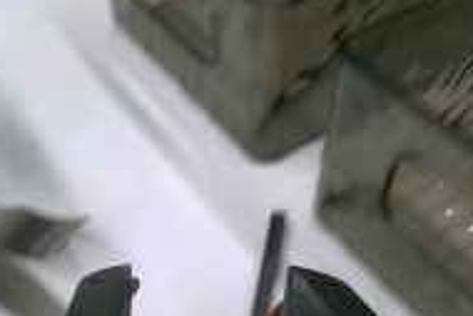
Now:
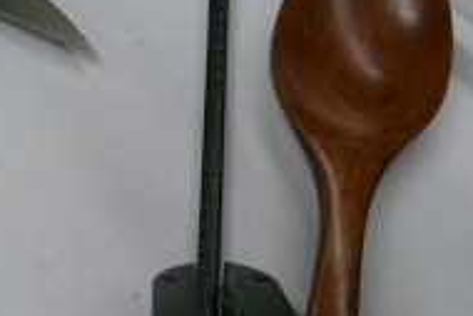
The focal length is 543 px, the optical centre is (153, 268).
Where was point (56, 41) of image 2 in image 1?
out of view
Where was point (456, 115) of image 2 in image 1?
out of view
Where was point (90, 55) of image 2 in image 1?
out of view
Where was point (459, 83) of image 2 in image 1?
out of view
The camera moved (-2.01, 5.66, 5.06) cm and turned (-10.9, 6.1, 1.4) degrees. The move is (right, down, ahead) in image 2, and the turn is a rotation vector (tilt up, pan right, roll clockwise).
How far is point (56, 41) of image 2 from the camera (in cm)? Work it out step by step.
Same point in image 1: out of view, so can't triangulate
Depth by eye ≈ 14.7 cm
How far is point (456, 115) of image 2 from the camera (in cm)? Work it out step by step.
Same point in image 1: out of view, so can't triangulate
Depth by eye ≈ 13.1 cm
